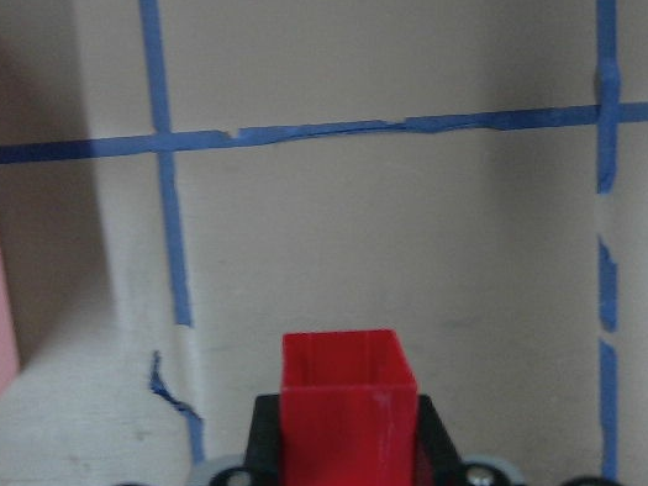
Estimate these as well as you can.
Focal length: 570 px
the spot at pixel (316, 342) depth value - 16.0 cm.
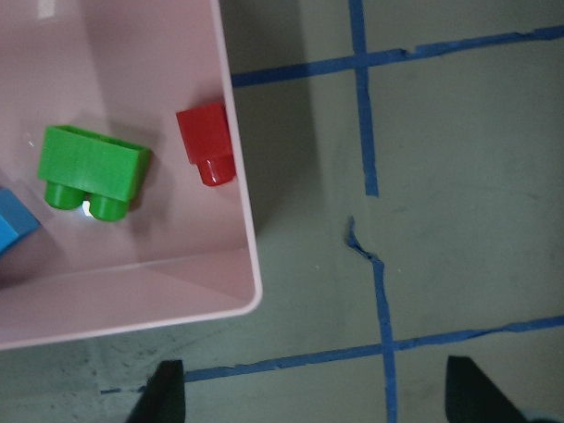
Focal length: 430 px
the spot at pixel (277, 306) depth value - 36.0 cm.
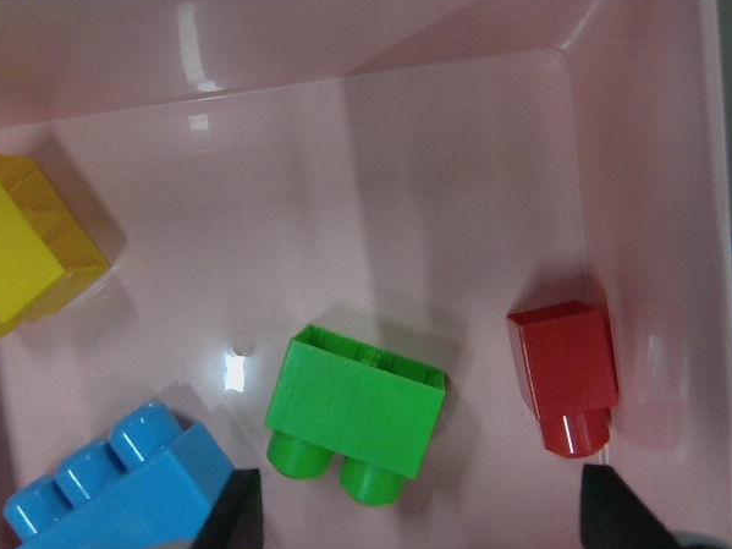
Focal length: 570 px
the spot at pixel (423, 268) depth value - 24.7 cm.
